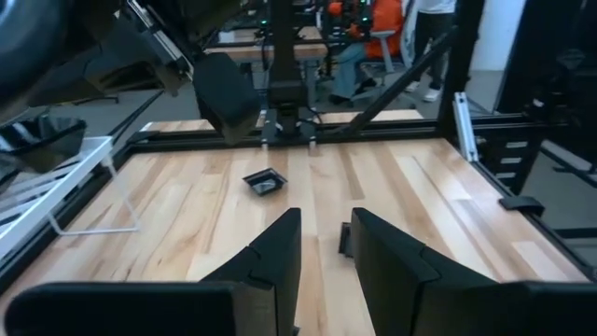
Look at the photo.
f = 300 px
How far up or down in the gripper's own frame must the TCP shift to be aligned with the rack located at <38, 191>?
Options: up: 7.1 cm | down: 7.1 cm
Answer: down: 7.1 cm
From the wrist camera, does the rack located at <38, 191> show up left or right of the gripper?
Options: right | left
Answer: left
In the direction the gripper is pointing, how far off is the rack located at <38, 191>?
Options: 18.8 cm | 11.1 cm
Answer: 18.8 cm
